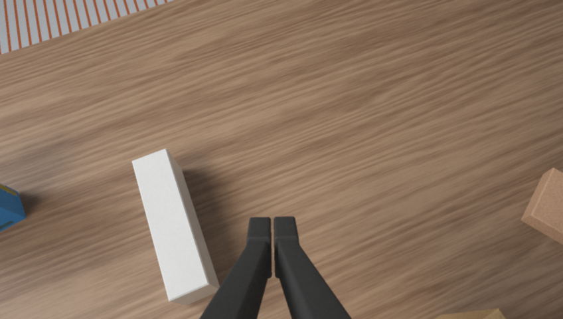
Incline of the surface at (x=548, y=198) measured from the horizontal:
0 deg
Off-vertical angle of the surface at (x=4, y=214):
0 deg
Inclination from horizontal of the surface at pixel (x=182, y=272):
0 deg
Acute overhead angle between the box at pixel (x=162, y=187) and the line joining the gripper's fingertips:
69 deg
